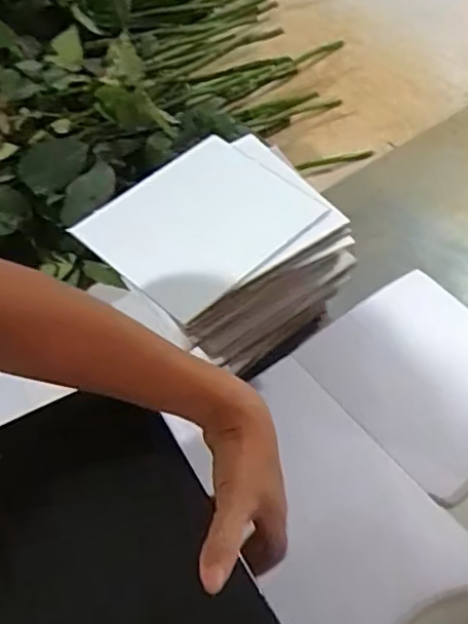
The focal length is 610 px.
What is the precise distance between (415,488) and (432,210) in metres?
0.371

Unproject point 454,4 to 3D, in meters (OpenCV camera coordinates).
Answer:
(0.390, -0.539, 1.077)

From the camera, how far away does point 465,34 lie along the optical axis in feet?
3.319

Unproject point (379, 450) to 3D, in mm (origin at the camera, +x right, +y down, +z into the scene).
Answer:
(140, 133, 566)

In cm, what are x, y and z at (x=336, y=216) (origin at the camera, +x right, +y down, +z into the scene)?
(9.4, -8.7, 55.8)

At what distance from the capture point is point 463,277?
0.694 metres

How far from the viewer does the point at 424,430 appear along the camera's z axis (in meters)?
0.569

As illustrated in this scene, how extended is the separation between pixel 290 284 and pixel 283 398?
115 mm

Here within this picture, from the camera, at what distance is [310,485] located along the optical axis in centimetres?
56.0

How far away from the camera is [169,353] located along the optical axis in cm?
37.9

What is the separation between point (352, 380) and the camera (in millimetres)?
606

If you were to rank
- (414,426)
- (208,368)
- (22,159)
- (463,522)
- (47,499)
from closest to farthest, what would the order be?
(208,368)
(47,499)
(463,522)
(414,426)
(22,159)

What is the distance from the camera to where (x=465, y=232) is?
73.0 cm

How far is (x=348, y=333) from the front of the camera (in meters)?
0.634

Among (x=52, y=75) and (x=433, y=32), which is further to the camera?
(x=433, y=32)

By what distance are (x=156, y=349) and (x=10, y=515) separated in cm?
16.8

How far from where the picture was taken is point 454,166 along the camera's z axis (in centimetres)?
79.1

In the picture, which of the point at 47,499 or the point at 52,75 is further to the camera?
the point at 52,75

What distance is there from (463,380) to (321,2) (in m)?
0.782

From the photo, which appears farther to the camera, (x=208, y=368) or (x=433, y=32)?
(x=433, y=32)

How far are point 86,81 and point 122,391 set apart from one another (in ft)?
1.575

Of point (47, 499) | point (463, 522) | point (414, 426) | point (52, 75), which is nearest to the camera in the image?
point (47, 499)

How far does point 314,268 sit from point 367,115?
0.447m
